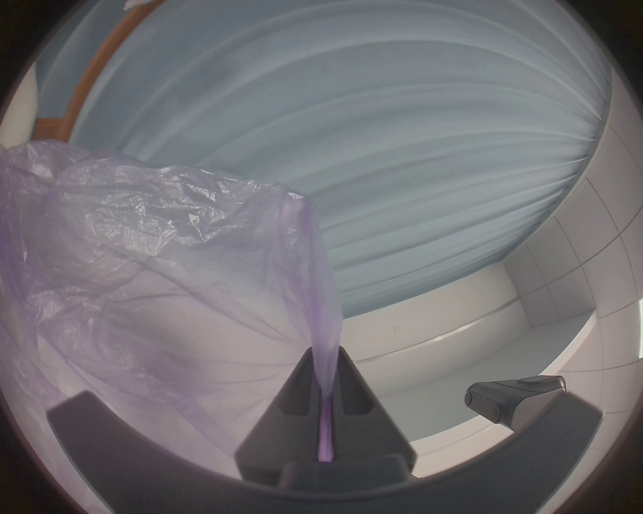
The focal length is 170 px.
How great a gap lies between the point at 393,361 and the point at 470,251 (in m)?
1.57

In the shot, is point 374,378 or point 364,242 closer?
point 364,242

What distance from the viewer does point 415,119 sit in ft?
0.94

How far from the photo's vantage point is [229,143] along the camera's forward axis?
0.31 meters

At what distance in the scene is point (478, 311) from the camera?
169.7 cm

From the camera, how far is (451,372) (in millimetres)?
1612

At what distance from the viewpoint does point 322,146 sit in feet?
1.05

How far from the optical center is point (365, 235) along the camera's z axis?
2.188 ft

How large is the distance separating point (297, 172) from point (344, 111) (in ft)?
0.54

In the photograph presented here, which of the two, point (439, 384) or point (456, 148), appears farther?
point (439, 384)

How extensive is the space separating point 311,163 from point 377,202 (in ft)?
0.84

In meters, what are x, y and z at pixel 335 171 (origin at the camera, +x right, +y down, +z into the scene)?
(0.037, -0.229, 0.430)

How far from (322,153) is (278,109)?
12.6 cm

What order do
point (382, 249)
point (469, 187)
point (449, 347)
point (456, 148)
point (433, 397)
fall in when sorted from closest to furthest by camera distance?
point (456, 148) < point (469, 187) < point (382, 249) < point (433, 397) < point (449, 347)

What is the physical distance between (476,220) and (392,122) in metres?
0.75

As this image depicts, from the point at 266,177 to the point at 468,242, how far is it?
3.879 feet

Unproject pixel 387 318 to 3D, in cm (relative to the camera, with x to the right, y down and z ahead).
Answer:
(80.9, 74.8, 199.7)

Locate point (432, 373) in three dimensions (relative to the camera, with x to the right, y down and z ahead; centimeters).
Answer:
(138.4, 143.5, 168.0)

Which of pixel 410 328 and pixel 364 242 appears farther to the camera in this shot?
pixel 410 328

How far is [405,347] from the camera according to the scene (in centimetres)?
186.2

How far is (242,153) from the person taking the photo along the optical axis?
1.085ft

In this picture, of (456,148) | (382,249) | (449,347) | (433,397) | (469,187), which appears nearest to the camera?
(456,148)

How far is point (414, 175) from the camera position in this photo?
46.2 centimetres
